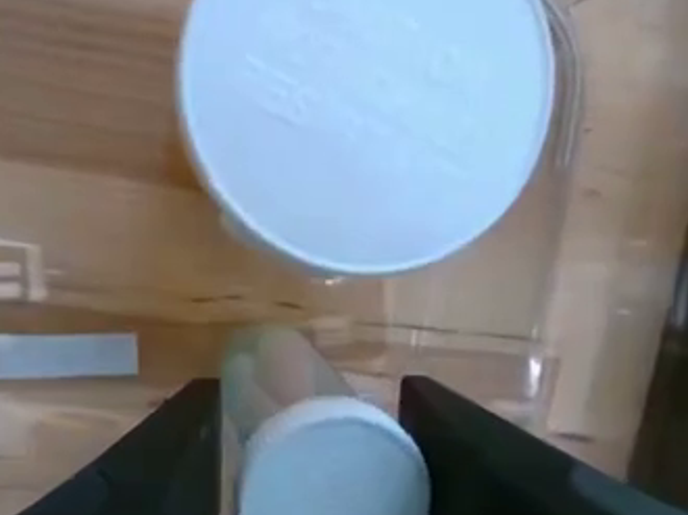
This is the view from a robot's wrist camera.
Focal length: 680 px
Right now, the small bottle located at (322, 480) is 2.5 cm from the gripper tips.
